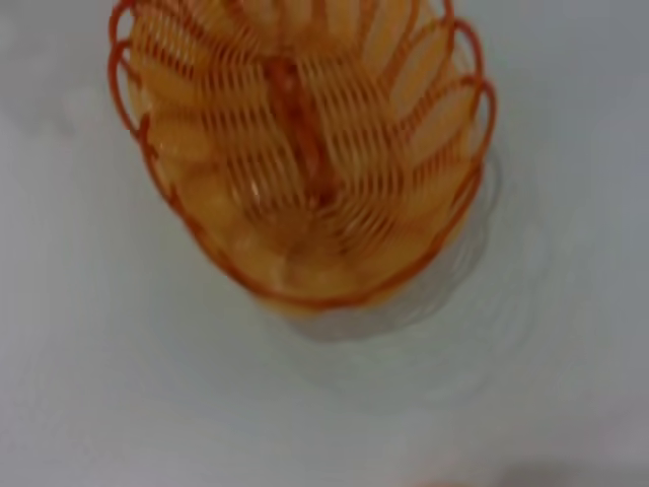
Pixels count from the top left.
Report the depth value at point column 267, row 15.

28.8 cm.

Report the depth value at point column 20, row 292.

26.2 cm.

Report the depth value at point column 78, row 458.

23.6 cm.

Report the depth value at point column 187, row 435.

24.0 cm.

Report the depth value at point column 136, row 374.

24.9 cm.

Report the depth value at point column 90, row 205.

27.9 cm.

